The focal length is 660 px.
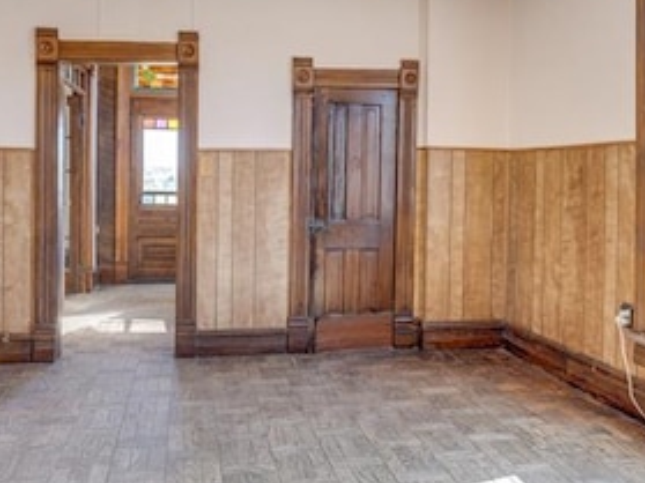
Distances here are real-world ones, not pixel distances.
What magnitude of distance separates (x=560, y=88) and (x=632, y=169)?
2.96ft

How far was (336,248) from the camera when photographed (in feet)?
16.5

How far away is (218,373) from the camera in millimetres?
4476

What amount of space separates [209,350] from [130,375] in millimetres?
649

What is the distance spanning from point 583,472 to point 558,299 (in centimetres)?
153

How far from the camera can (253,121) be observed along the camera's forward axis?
4.80m

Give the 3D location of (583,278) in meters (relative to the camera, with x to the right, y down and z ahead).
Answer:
(1.58, 0.20, 4.25)

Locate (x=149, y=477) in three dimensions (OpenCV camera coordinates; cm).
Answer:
(-78, 102, 299)

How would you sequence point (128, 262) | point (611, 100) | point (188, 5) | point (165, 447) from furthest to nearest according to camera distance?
point (128, 262) > point (188, 5) > point (611, 100) > point (165, 447)

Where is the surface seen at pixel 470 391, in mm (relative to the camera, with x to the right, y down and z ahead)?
(876, 883, 4225)

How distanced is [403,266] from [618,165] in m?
1.72

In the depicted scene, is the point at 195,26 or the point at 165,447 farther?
the point at 195,26

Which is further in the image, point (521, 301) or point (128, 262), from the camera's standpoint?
point (128, 262)

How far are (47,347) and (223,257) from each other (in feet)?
4.50

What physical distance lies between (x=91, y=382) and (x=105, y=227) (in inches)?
143

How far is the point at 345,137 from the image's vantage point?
4.94 meters

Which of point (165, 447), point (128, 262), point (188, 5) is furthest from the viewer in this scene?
point (128, 262)

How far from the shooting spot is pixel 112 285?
7.48 meters

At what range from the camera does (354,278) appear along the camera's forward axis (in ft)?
16.6

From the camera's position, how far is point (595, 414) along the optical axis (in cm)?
391

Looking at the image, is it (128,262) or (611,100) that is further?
(128,262)

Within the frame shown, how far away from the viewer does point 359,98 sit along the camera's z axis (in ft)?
16.1

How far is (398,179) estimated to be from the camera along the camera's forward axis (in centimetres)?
500
